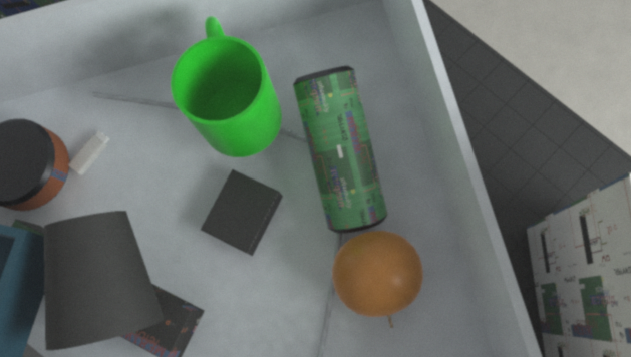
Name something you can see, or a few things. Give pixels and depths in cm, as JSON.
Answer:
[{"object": "can", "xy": [340, 149], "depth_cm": 45.1}, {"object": "mug", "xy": [225, 92], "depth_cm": 50.6}]

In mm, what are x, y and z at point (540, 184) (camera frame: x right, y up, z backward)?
(202, -5, -507)

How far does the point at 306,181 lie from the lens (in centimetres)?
52.4

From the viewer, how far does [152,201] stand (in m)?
0.53

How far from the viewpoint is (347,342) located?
1.601 feet

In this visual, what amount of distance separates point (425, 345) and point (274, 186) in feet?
0.64

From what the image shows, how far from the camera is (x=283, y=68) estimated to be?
553 mm

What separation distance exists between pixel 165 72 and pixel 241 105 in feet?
0.37

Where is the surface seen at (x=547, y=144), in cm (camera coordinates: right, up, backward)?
(21.1, 3.1, -51.4)

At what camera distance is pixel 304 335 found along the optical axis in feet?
1.62

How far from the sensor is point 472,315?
48.4 centimetres

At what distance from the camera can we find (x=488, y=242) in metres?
0.39

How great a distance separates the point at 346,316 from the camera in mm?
493
